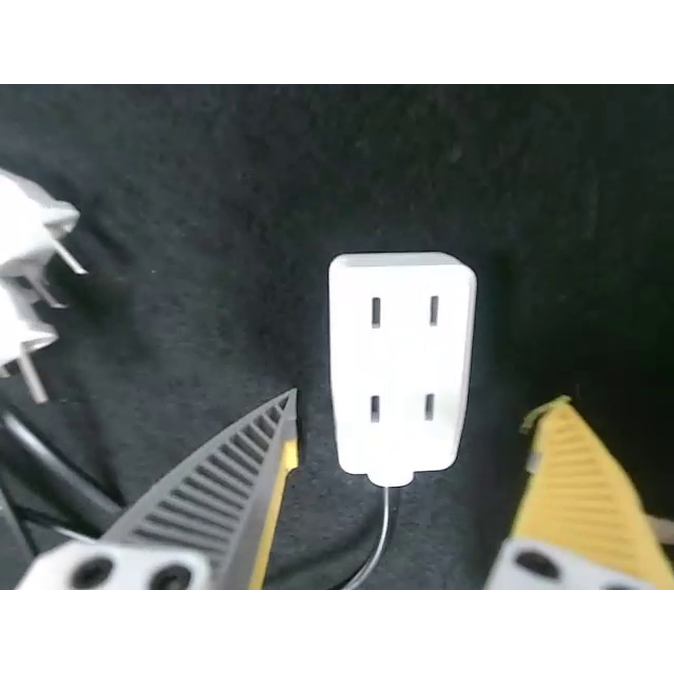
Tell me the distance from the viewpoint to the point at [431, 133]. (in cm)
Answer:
10.9 cm
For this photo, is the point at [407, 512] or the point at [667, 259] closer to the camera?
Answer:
the point at [667, 259]
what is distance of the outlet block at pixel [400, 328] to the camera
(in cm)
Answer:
10.8 cm
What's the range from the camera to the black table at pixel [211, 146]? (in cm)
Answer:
11.7 cm
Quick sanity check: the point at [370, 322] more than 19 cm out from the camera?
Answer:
no
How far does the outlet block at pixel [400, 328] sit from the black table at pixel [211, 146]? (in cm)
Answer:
6.4 cm
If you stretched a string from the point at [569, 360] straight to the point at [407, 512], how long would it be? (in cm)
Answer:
6.2 cm
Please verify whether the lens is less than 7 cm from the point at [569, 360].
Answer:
no
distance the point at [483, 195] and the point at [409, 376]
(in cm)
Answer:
4.5 cm
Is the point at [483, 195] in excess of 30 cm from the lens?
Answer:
no
